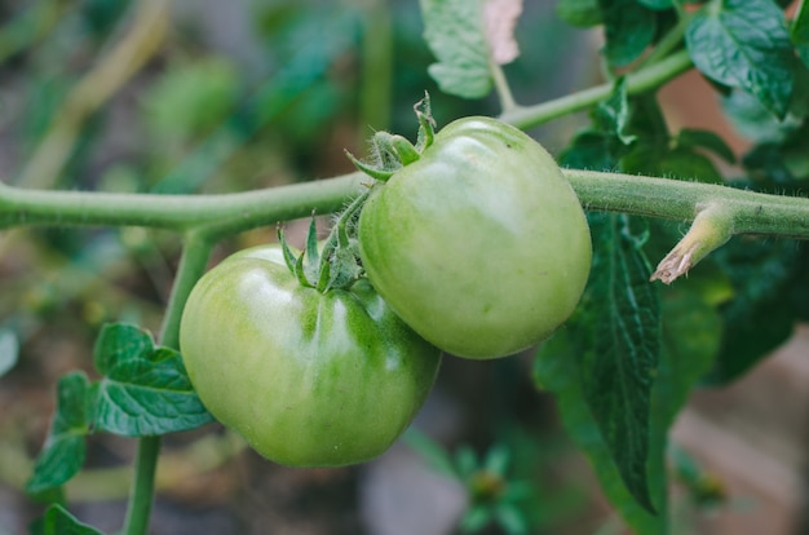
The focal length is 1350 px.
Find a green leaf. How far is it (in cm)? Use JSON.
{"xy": [622, 349], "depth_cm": 40.8}
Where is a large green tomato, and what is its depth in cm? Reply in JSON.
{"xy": [301, 362], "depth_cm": 35.1}
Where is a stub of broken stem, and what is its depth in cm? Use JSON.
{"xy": [695, 243], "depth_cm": 32.6}
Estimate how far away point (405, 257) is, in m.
0.329
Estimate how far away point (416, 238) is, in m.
0.327
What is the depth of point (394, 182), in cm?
33.7
